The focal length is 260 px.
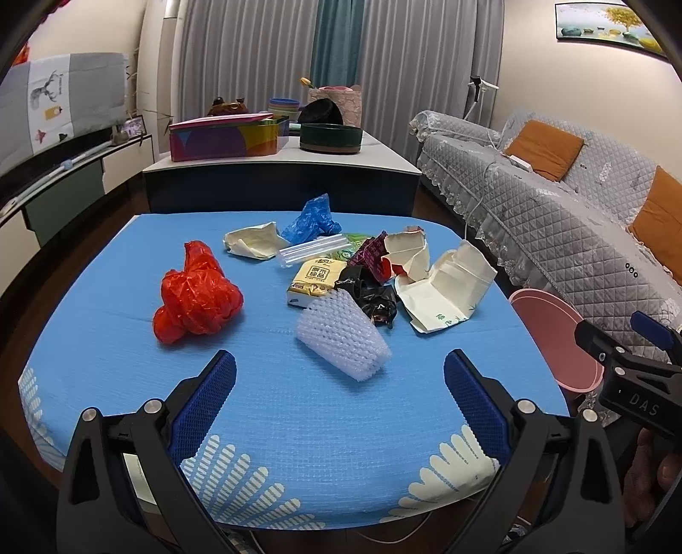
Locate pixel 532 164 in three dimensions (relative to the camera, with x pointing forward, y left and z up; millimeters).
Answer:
(1137, -1122, 666)

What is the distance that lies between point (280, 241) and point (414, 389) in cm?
26.3

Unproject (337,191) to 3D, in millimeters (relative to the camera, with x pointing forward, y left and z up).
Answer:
(487, 7, 166)

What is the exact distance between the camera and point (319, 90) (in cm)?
81.9

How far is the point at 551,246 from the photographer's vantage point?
62.9 cm

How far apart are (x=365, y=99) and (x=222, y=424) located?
237.2 cm

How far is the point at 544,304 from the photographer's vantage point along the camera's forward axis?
16.95 inches

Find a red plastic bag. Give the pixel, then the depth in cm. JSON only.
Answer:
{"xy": [194, 296], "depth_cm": 20.9}

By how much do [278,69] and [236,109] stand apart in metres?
1.750

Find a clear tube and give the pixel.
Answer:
(309, 252)

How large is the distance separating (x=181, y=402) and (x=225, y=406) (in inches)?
5.77

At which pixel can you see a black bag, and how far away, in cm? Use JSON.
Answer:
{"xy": [373, 296], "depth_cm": 28.5}

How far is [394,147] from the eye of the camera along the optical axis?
214.5cm

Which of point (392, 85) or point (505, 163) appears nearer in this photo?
point (505, 163)

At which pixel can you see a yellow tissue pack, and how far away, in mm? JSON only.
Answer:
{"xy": [316, 279], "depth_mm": 295}

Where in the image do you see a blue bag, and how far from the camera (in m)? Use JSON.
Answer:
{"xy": [311, 217], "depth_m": 0.382}

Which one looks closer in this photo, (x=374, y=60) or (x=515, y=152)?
(x=515, y=152)

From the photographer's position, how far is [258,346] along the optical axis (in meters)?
0.246

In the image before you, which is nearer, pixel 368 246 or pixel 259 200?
pixel 368 246

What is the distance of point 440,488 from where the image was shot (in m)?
0.146

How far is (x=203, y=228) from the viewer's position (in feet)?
1.372

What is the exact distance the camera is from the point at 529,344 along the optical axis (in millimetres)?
275

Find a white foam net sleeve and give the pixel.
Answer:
(341, 337)
